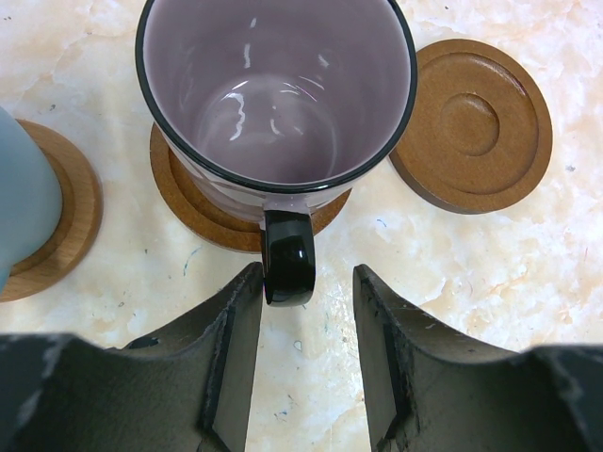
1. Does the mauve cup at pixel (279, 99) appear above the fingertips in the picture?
Yes.
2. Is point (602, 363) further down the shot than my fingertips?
Yes.
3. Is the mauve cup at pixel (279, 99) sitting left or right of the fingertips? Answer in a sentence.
Compared with the jaws, the mauve cup at pixel (279, 99) is off to the left.
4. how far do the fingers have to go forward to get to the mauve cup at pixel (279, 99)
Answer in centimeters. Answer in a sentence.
Along the gripper's pointing direction, the mauve cup at pixel (279, 99) lies ahead of the fingertips by 9.1 centimeters.
